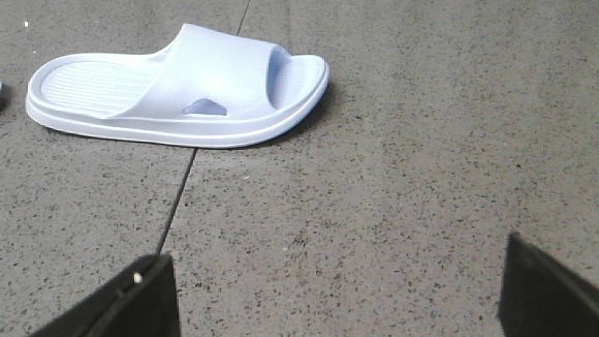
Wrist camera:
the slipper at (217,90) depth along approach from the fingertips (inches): 10.5
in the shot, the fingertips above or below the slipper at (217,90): below
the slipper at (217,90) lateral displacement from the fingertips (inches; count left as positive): 3.4
